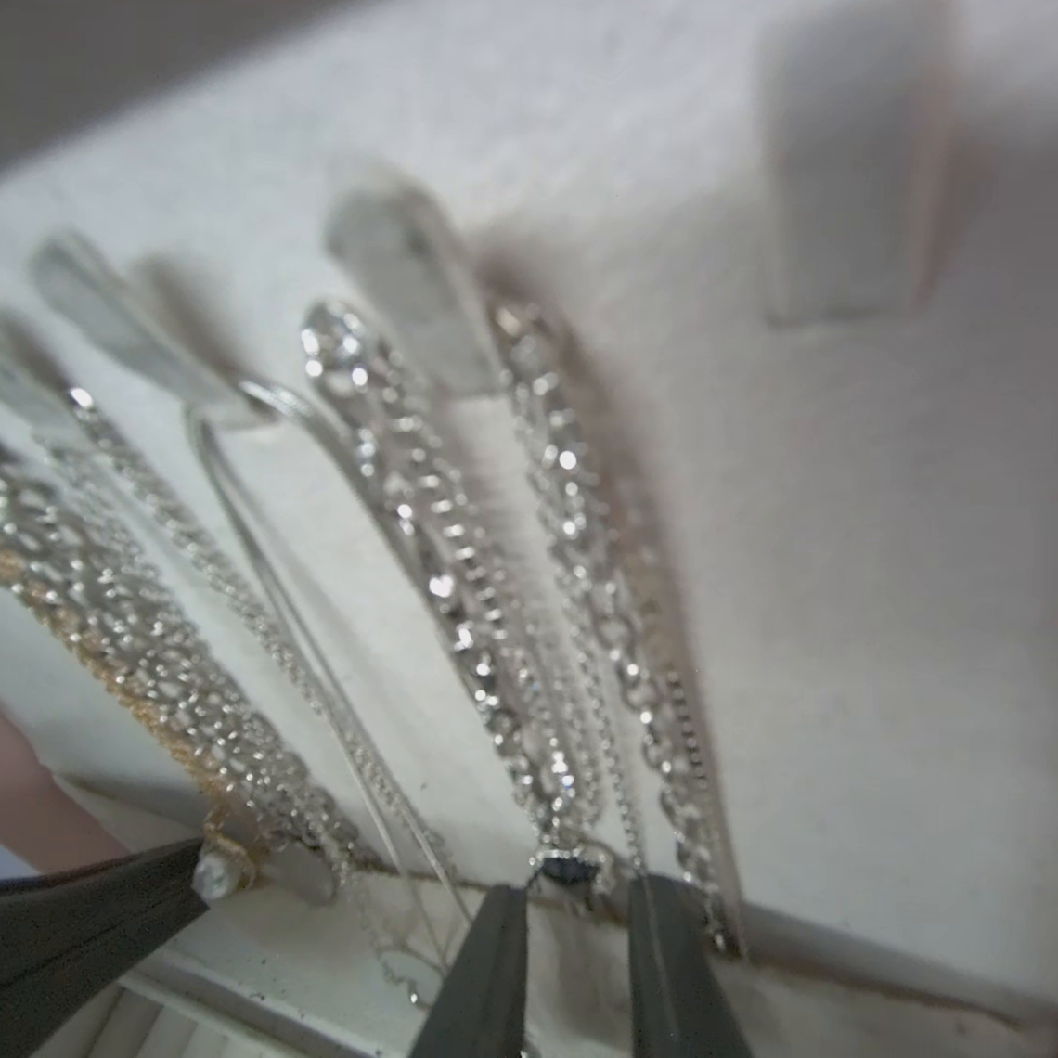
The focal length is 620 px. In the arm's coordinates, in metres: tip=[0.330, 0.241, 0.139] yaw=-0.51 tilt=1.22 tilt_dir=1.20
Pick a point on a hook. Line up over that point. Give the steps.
Hook: at (405, 272)
Going straight down, the gripper lands at: (578, 891)
Offset right in the image ≈ 0.015 m, after correcting for the viewing angle (in raw pixels, the point is left of the landing spot)
Offset up in the image ≈ 0.020 m
Image right, in the arm's axes = (cos(yaw), sin(yaw)) = (cos(-0.51), sin(-0.51)) = (0.873, -0.488)
Image up, in the arm's axes = (-sin(yaw), cos(yaw)) = (0.488, 0.873)
Move = offset right × image right + offset up × image up = 0.015 × (0.873, -0.488) + 0.020 × (0.488, 0.873) = (0.023, 0.010) m
Target = tip + move = (0.330, 0.241) + (0.023, 0.010) = (0.353, 0.251) m
Distance to move = √(0.023² + 0.010²) = 0.025 m
Lined up to begin with (within 0.02 m)? 0.025 ≥ 0.02, so no
